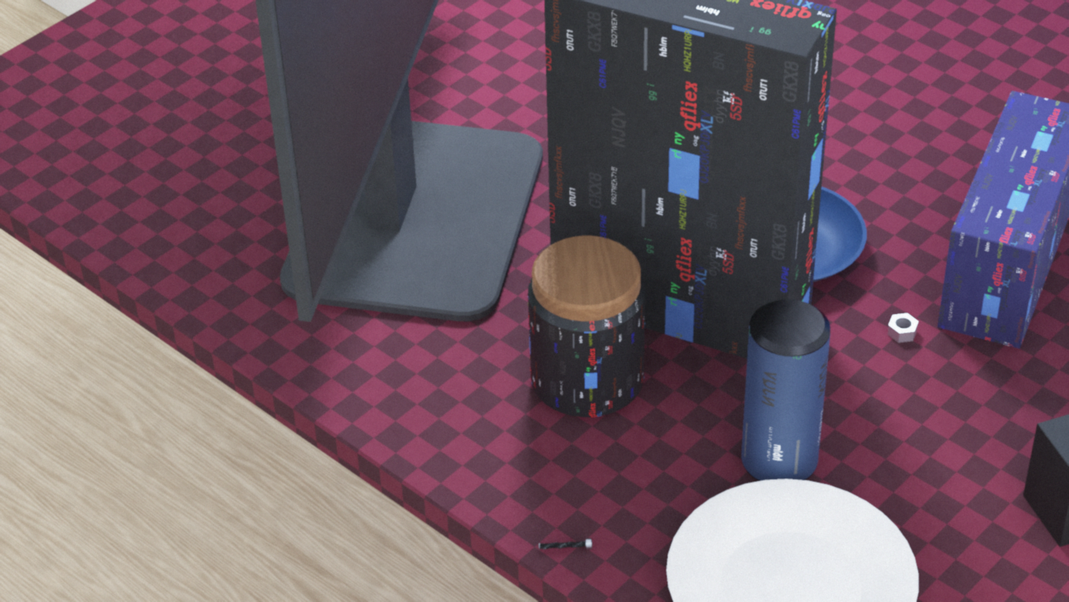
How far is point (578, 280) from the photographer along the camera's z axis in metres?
1.485

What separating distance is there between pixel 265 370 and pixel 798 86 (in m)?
0.454

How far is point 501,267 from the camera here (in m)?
1.646

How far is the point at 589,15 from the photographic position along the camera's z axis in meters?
1.436

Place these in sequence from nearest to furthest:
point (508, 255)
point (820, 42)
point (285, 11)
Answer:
point (285, 11)
point (820, 42)
point (508, 255)

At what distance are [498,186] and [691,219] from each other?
0.247 metres

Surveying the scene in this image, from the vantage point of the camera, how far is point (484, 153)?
1747 millimetres

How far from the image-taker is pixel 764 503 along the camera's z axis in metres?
1.463

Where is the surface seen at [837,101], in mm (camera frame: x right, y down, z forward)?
(252, -166, 1801)

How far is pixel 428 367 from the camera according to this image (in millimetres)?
1583

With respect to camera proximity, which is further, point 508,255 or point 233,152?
point 233,152

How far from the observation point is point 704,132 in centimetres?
145.8

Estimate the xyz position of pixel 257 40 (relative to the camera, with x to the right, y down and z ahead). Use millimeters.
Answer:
(-241, -226, 1882)

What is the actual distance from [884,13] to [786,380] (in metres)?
0.581

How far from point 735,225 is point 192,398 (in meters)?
1.357

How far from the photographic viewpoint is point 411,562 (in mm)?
2516

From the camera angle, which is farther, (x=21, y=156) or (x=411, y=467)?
(x=21, y=156)
